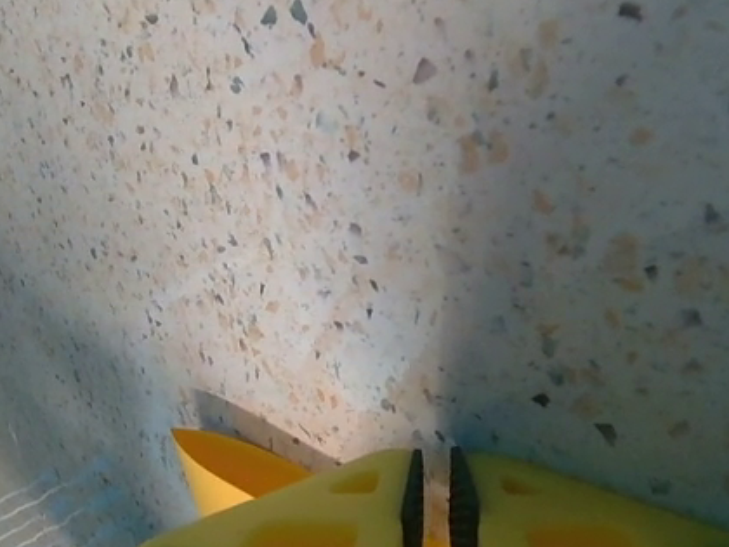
The camera depth at the spot at pixel (417, 85) is 7.7 centimeters.
Comparing the spot at pixel (184, 311) with the spot at pixel (101, 523), the object at greater depth is the spot at pixel (101, 523).
The camera is separated from the spot at pixel (283, 171) by 10.3 centimeters.
The vector from the spot at pixel (103, 365) to the spot at pixel (283, 171) has a length of 12.1 centimeters.
Between the spot at pixel (531, 7) and the spot at pixel (103, 365), the one closer to the camera is the spot at pixel (531, 7).
From the viewpoint of this photo, the spot at pixel (96, 151) is 15.4 centimeters away.
From the spot at pixel (101, 523) to the spot at pixel (96, 151) it is 16.1 centimeters.
